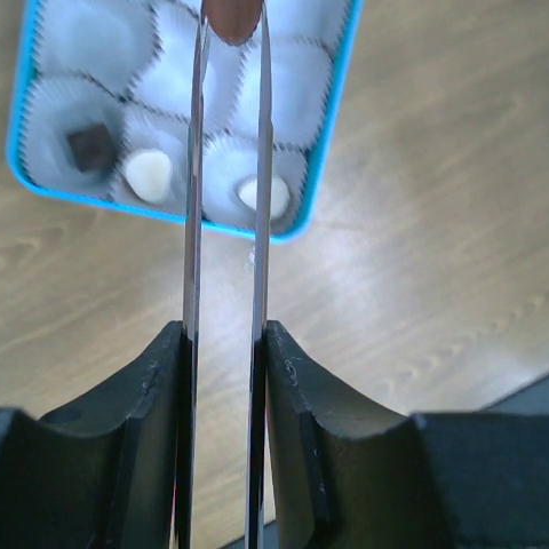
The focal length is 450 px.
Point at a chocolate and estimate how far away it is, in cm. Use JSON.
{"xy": [92, 143], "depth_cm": 29.2}
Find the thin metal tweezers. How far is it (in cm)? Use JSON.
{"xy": [185, 420], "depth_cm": 13.0}
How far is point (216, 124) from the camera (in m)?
0.310
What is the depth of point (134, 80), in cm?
29.5
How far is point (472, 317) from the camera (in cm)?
39.0
